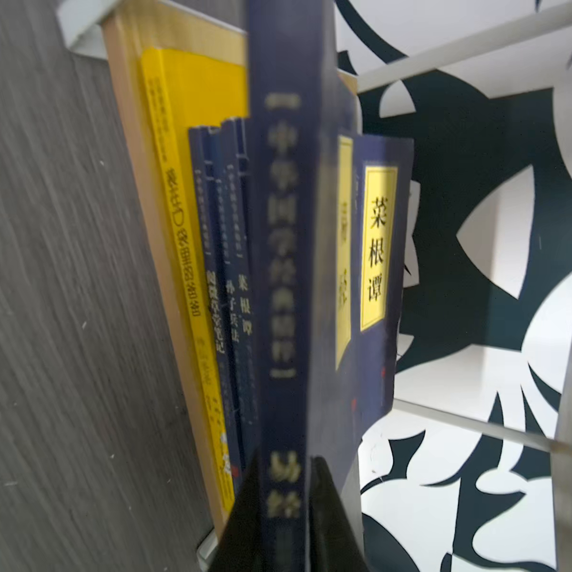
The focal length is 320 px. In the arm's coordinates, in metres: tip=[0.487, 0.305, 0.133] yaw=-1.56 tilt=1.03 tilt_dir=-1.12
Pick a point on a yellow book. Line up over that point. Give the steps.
Yellow book: pixel (196, 86)
Where the gripper would land: (101, 388)
Error right in the picture ≈ 0.013 m
Error up in the picture ≈ 0.121 m
Picture right, in the arm's axes = (cos(yaw), sin(yaw)) = (cos(-1.56), sin(-1.56)) = (0.011, -1.000)
Picture up, in the arm's axes = (-sin(yaw), cos(yaw)) = (1.000, 0.011)
Move = error right × picture right + error up × picture up = 0.013 × (0.011, -1.000) + 0.121 × (1.000, 0.011) = (0.121, -0.012) m
Target = tip + move = (0.487, 0.305) + (0.121, -0.012) = (0.608, 0.293) m
Length of the move = √(0.121² + (-0.012)²) = 0.122 m
Lined up already (within 0.02 m)? 0.122 ≥ 0.02, so no
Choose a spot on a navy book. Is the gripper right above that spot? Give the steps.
Navy book: pixel (202, 136)
Where the gripper would land: (101, 388)
Error right in the picture ≈ 0.010 m
Error up in the picture ≈ 0.102 m
Picture right, in the arm's axes = (cos(yaw), sin(yaw)) = (cos(-1.56), sin(-1.56)) = (0.011, -1.000)
Picture up, in the arm's axes = (-sin(yaw), cos(yaw)) = (1.000, 0.011)
Move = error right × picture right + error up × picture up = 0.010 × (0.011, -1.000) + 0.102 × (1.000, 0.011) = (0.102, -0.009) m
Target = tip + move = (0.487, 0.305) + (0.102, -0.009) = (0.589, 0.296) m
Length of the move = √(0.102² + (-0.009)²) = 0.102 m
Lined up (within 0.02 m)? 0.102 ≥ 0.02, so no
